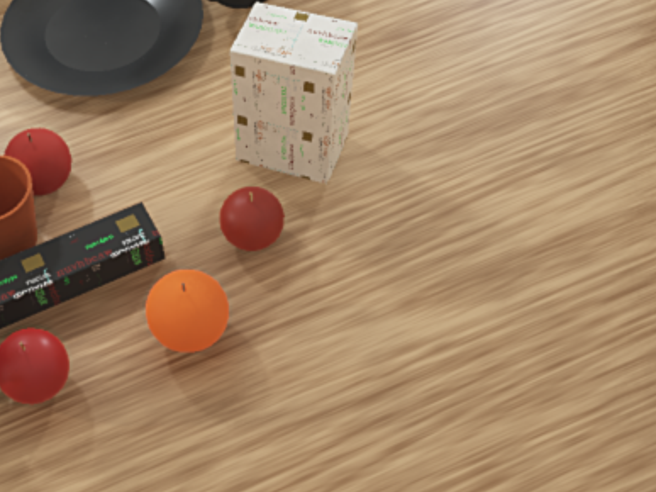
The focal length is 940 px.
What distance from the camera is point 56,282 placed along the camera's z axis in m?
0.826

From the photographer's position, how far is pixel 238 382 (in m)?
0.818

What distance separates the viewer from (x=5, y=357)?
0.756 m

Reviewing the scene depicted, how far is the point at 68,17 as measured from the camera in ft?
3.509

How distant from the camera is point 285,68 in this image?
2.739 feet

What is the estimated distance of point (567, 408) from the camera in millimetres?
821
